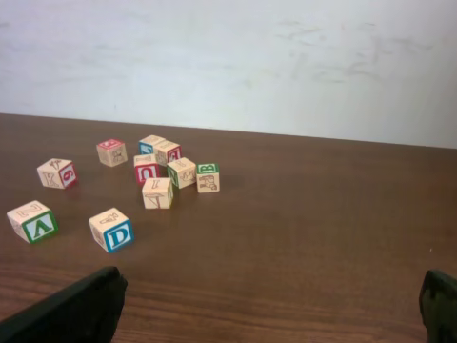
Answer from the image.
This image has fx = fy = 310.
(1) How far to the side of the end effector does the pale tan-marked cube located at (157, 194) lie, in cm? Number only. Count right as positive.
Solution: -14.2
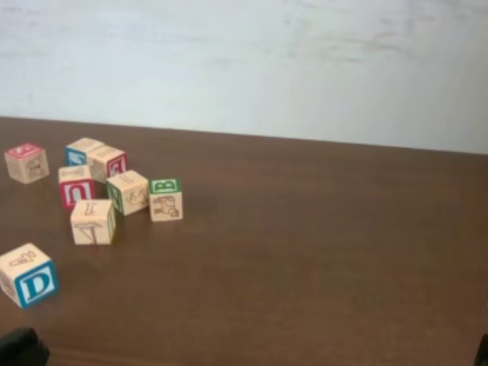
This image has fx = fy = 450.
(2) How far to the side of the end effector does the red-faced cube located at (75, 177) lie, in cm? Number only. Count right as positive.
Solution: -18.0
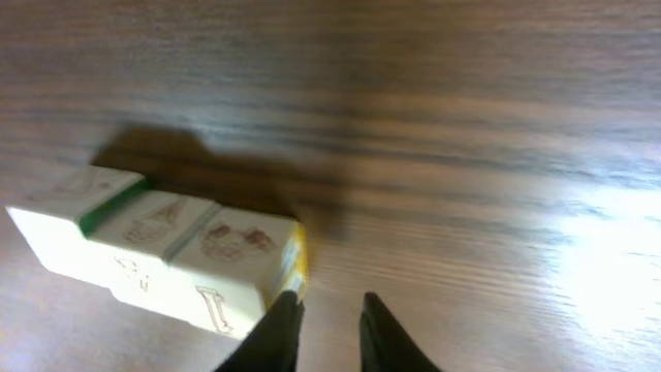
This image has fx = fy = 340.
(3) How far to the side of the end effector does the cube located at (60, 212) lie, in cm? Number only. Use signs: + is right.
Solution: -8.4
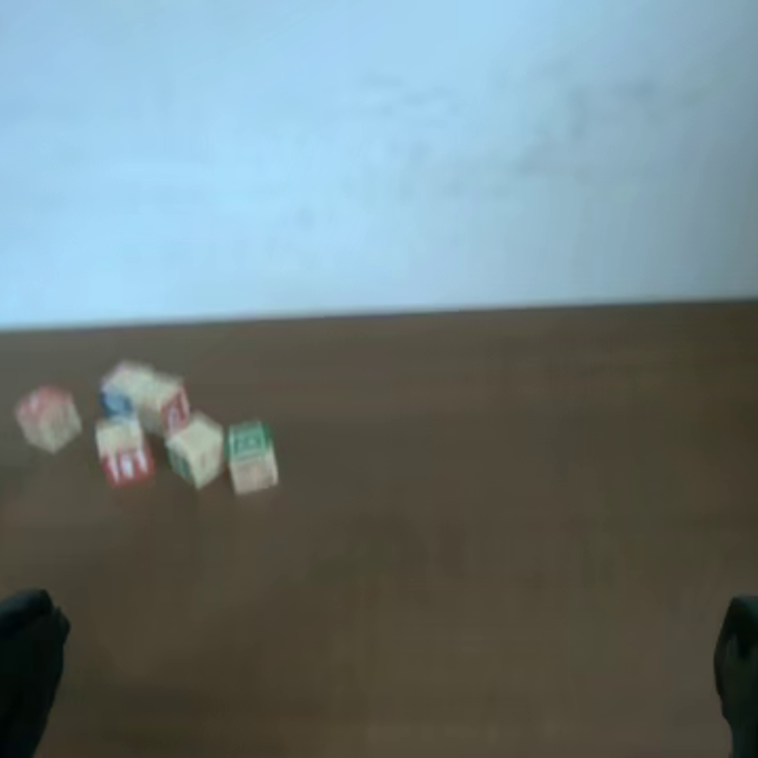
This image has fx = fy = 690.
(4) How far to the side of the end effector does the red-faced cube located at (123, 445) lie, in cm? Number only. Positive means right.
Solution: -18.3
